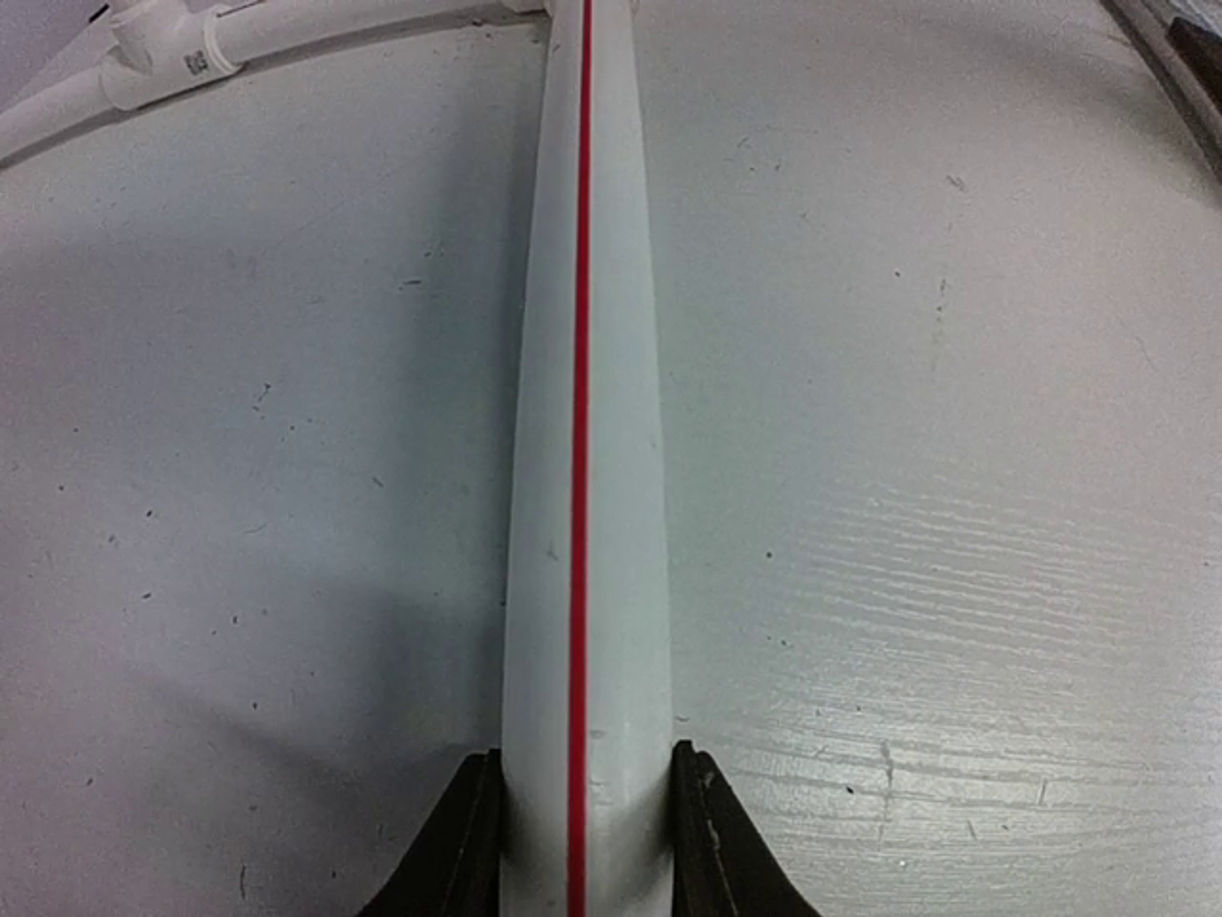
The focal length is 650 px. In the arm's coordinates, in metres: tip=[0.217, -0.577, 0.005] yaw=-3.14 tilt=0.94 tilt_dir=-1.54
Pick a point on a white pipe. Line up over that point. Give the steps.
White pipe: pixel (583, 478)
Where the gripper would land: (596, 775)
Error right in the image ≈ -0.002 m
Error up in the image ≈ 0.049 m
Image right, in the arm's axes = (cos(yaw), sin(yaw)) = (cos(-3.14), sin(-3.14)) = (-1.000, -0.002)
Image up, in the arm's axes = (-sin(yaw), cos(yaw)) = (0.002, -1.000)
Move = error right × image right + error up × image up = -0.002 × (-1.000, -0.002) + 0.049 × (0.002, -1.000) = (0.002, -0.049) m
Goal = tip + move = (0.217, -0.577) + (0.002, -0.049) = (0.219, -0.626) m
Length of the move = √(0.002² + (-0.049)²) = 0.049 m
Lined up already (within 0.02 m)? 0.049 ≥ 0.02, so no
